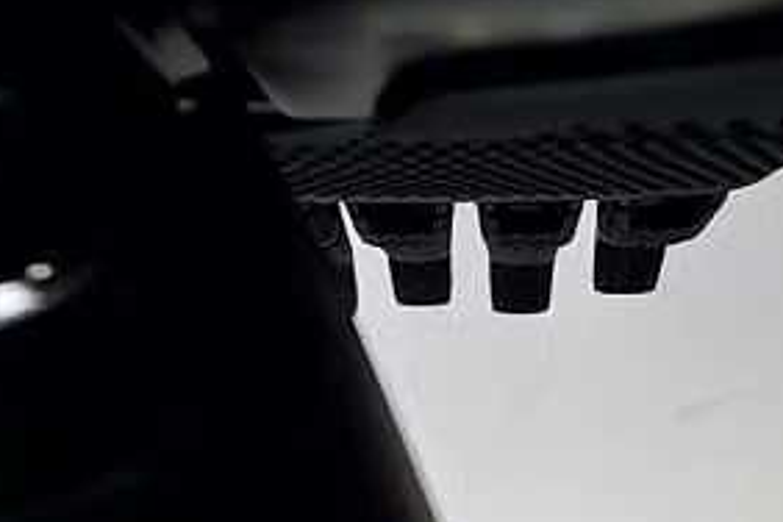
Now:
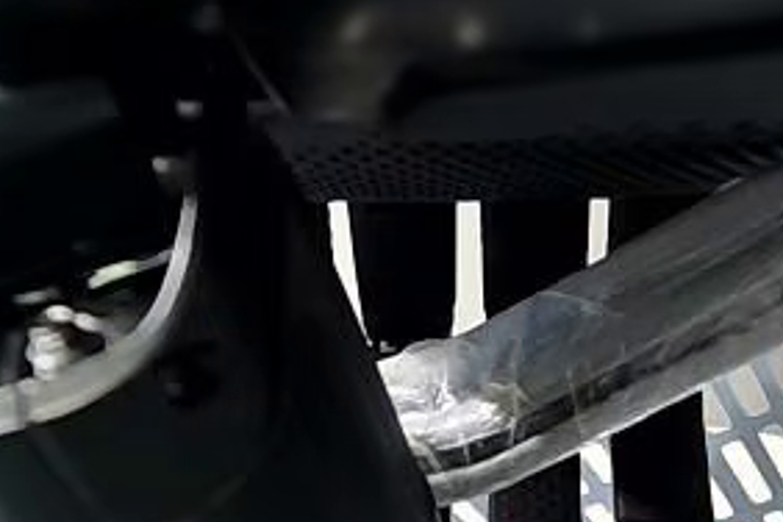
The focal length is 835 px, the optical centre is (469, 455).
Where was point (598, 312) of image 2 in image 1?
moved
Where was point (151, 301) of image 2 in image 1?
moved
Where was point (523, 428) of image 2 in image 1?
moved
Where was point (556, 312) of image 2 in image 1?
moved
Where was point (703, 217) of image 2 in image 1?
moved
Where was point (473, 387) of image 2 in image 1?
moved
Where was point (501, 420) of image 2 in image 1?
moved
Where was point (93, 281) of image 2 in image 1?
moved
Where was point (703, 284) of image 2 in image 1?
moved
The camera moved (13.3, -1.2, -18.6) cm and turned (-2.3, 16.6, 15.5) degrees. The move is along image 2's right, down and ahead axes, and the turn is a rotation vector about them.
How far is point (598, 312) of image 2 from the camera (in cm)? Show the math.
In image 1: it moved, so can't triangulate
Depth: about 9.1 cm
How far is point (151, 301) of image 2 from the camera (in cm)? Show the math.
In image 1: it moved, so can't triangulate
Depth: about 5.3 cm
